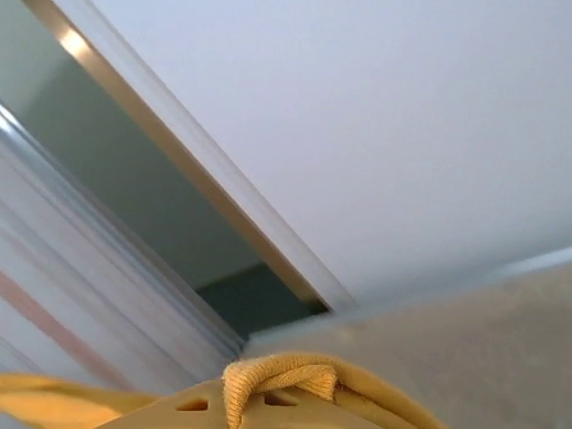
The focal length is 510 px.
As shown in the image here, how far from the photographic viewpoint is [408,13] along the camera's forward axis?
0.694m

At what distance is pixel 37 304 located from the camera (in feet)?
2.920

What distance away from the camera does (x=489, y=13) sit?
2.186 feet

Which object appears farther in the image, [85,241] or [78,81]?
[78,81]

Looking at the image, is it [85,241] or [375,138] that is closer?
[375,138]

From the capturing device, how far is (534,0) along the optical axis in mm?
644

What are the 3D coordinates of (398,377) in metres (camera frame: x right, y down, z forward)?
(0.172, 0.251, 0.796)

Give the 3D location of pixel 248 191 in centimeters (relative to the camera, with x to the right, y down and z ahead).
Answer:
(-7.5, -4.5, 99.5)

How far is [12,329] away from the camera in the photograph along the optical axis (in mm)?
842

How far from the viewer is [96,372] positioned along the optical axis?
0.935 metres

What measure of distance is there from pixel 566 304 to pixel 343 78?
0.439 metres

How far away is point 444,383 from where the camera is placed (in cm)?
73.3

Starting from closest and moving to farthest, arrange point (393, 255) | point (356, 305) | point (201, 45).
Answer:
1. point (201, 45)
2. point (393, 255)
3. point (356, 305)

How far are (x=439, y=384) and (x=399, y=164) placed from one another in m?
0.344

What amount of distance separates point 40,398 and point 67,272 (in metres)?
0.581

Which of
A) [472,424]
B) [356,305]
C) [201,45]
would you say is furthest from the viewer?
[356,305]

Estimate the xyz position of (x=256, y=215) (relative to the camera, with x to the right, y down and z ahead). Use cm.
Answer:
(-6.1, 0.3, 102.4)

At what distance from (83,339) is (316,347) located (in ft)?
1.477

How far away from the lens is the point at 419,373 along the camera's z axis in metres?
0.777

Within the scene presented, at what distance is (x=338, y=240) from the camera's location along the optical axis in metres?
1.005

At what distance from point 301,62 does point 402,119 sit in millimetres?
179

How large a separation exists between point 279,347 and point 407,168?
18.32 inches
